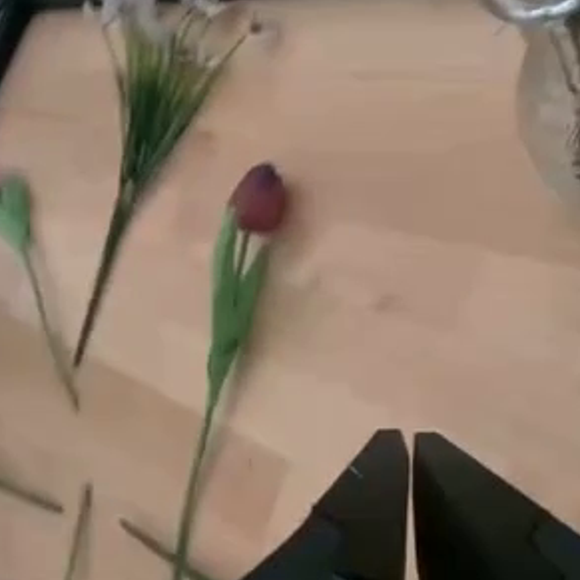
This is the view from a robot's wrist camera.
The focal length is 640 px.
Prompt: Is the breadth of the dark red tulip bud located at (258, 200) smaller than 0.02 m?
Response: No.

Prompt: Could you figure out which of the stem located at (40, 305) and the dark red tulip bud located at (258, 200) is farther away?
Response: Farther: the stem

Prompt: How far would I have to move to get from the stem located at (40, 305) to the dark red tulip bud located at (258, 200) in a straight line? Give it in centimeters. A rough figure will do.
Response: 25 cm or so.

